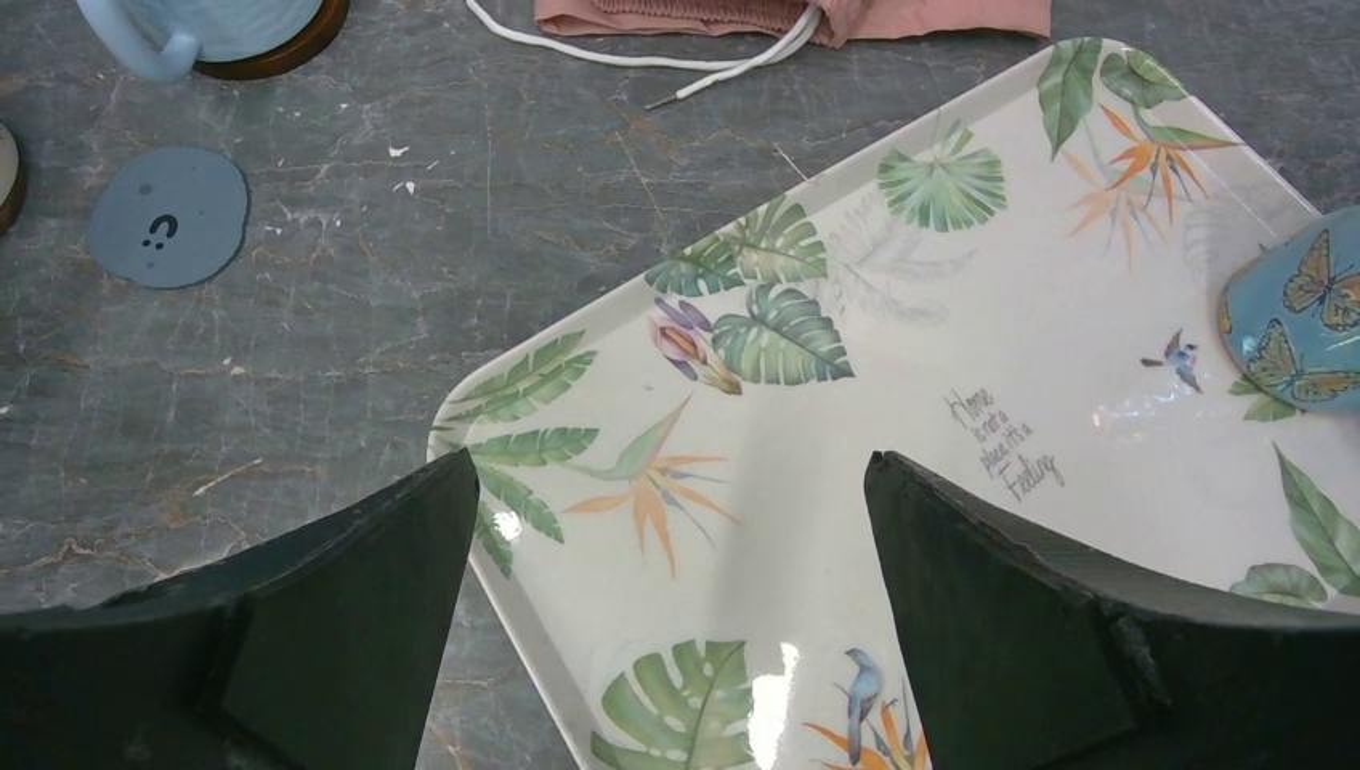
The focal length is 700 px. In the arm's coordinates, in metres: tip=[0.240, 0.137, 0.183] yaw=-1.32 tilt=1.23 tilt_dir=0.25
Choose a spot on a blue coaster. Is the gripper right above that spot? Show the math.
Blue coaster: at (167, 225)
Where the gripper would land: (672, 550)
Error right in the picture ~ -0.269 m
Error up in the picture ~ 0.166 m
Picture right, in the arm's axes = (cos(yaw), sin(yaw)) = (cos(-1.32), sin(-1.32)) = (0.248, -0.969)
Picture up, in the arm's axes = (-sin(yaw), cos(yaw)) = (0.969, 0.248)
Move = error right * picture right + error up * picture up = -0.269 * (0.248, -0.969) + 0.166 * (0.969, 0.248) = (0.094, 0.302) m
Goal = tip + move = (0.240, 0.137) + (0.094, 0.302) = (0.334, 0.439) m
Length of the move = sqrt(0.094**2 + 0.302**2) = 0.316 m
Lined up (within 0.02 m)? 0.316 >= 0.02, so no
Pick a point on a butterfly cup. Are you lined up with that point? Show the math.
Butterfly cup: at (1291, 292)
Where the gripper would land: (672, 550)
Error right in the picture ~ 0.271 m
Error up in the picture ~ 0.106 m
Picture right, in the arm's axes = (cos(yaw), sin(yaw)) = (cos(-1.32), sin(-1.32)) = (0.248, -0.969)
Picture up, in the arm's axes = (-sin(yaw), cos(yaw)) = (0.969, 0.248)
Move = error right * picture right + error up * picture up = 0.271 * (0.248, -0.969) + 0.106 * (0.969, 0.248) = (0.170, -0.236) m
Goal = tip + move = (0.240, 0.137) + (0.170, -0.236) = (0.410, -0.099) m
Length of the move = sqrt(0.170**2 + (-0.236)**2) = 0.291 m
Lined up (within 0.02 m)? 0.291 >= 0.02, so no
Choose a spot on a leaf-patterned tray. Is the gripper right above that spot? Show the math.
Leaf-patterned tray: at (947, 312)
Where the gripper would land: (672, 550)
Error right in the picture ~ 0.136 m
Error up in the picture ~ 0.117 m
Picture right, in the arm's axes = (cos(yaw), sin(yaw)) = (cos(-1.32), sin(-1.32)) = (0.248, -0.969)
Picture up, in the arm's axes = (-sin(yaw), cos(yaw)) = (0.969, 0.248)
Move = error right * picture right + error up * picture up = 0.136 * (0.248, -0.969) + 0.117 * (0.969, 0.248) = (0.147, -0.103) m
Goal = tip + move = (0.240, 0.137) + (0.147, -0.103) = (0.387, 0.034) m
Length of the move = sqrt(0.147**2 + (-0.103)**2) = 0.179 m
Lined up (within 0.02 m)? 0.179 >= 0.02, so no
